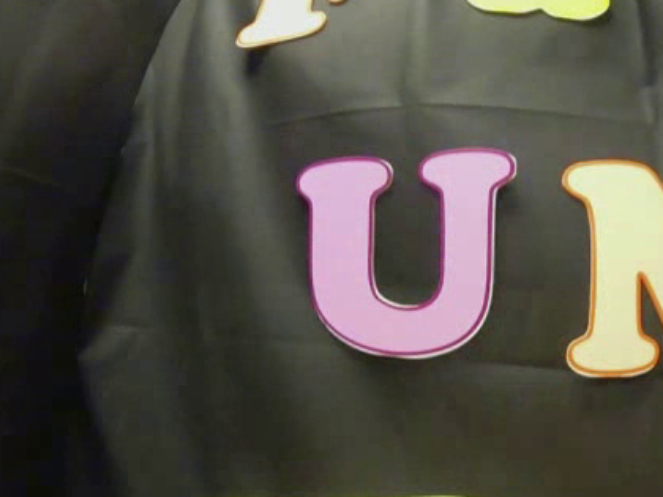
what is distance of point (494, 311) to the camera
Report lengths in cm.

58.6 centimetres

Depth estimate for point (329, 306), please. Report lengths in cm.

68.2 centimetres

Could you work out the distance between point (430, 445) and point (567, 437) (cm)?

18.3 centimetres

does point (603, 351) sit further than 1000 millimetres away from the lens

no

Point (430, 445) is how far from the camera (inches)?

23.9 inches

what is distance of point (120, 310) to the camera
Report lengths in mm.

770 millimetres

